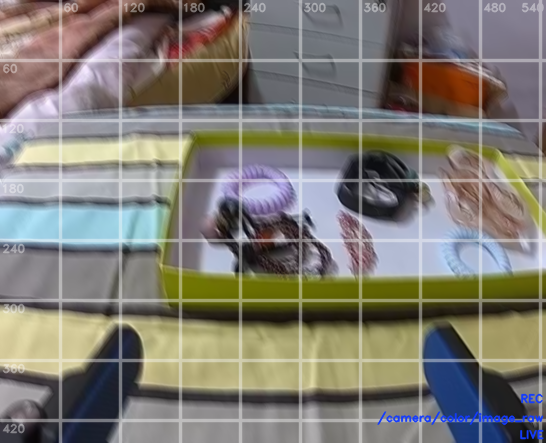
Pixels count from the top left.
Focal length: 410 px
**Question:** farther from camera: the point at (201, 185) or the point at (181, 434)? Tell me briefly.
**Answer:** The point at (201, 185), I'd say.

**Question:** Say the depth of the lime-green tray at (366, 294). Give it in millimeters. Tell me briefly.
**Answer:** 226 mm or so.

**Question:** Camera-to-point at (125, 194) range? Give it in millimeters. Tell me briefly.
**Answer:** Estimated at 314 mm.

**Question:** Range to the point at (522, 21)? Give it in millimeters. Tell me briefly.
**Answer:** Somewhere near 1100 mm.

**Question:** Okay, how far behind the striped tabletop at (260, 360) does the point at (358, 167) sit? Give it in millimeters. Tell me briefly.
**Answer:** Depth difference is 104 mm.

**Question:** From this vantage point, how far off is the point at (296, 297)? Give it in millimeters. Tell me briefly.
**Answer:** It's roughly 225 mm from the lens.

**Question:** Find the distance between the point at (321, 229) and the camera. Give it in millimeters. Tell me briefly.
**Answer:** The depth is 290 mm.

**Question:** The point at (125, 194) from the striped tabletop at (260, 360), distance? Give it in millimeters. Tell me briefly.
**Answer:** Approximately 180 mm.

